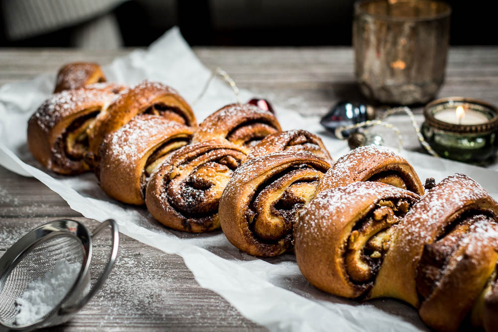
the christmas ornament seen at x=346, y=116–the tealight candle seen at x=461, y=116 distance	4.2 inches
nearer to lens (the cinnamon roll seen at x=349, y=235 / the tealight candle seen at x=461, y=116)	the cinnamon roll
range offset the gold cord seen at x=392, y=127 behind the sieve handle seen at x=105, y=271	7.4 inches
range to the christmas ornament seen at x=346, y=116	27.5 inches
